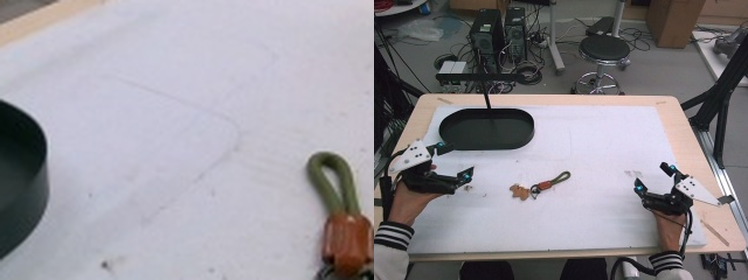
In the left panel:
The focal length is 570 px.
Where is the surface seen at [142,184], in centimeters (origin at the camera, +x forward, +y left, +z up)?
(34.3, 2.7, -2.7)

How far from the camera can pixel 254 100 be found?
44.2cm

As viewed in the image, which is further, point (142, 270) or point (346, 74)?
point (346, 74)

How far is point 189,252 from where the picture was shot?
11.72 inches

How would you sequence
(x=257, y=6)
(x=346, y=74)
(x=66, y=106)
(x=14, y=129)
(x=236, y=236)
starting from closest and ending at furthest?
(x=236, y=236) < (x=14, y=129) < (x=66, y=106) < (x=346, y=74) < (x=257, y=6)

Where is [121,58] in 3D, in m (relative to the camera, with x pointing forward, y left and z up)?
(0.491, 0.057, 0.069)

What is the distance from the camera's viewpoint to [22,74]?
455mm

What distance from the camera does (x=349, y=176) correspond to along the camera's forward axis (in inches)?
13.92

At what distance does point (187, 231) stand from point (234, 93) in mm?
167

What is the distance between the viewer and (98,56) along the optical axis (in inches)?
19.37

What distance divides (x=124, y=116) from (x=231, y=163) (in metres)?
0.09

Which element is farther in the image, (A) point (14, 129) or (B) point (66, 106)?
(B) point (66, 106)

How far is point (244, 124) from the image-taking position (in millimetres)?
412

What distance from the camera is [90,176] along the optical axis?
345 millimetres

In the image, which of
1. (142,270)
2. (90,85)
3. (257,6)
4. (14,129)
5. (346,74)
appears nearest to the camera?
(142,270)

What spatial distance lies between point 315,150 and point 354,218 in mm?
85

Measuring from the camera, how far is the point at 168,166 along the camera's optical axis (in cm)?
36.2

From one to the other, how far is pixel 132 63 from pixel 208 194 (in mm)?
181

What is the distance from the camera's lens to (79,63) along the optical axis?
47.7cm

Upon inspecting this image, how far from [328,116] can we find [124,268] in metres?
0.21

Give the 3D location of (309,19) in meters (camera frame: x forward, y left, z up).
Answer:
(0.587, -0.113, 0.114)

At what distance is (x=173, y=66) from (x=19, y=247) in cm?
24.0

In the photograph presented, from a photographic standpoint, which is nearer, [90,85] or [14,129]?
[14,129]
